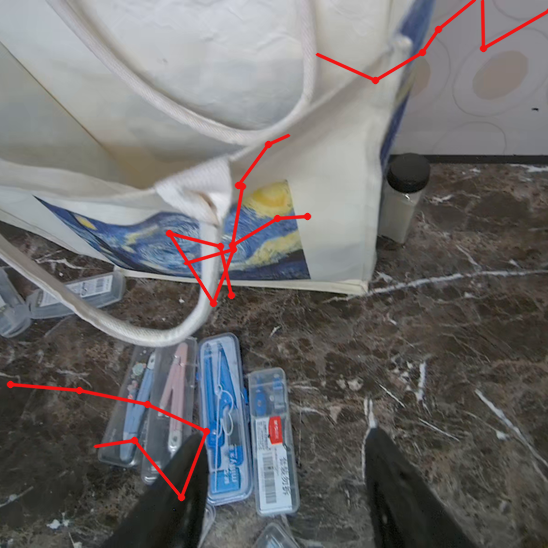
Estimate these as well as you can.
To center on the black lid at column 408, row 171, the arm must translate right.
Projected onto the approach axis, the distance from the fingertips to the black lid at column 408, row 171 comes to 27.2 cm.
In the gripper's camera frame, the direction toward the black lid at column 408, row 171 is up.
